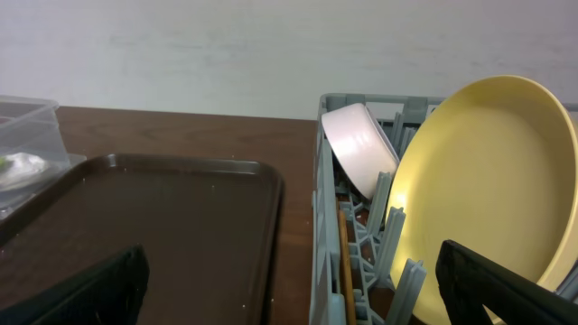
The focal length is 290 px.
Along where the gripper points, the separation between its tips and the brown serving tray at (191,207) is 9.3 inches.
Relative to the jaws, the side-to-side position of the brown serving tray is 4.7 inches left.
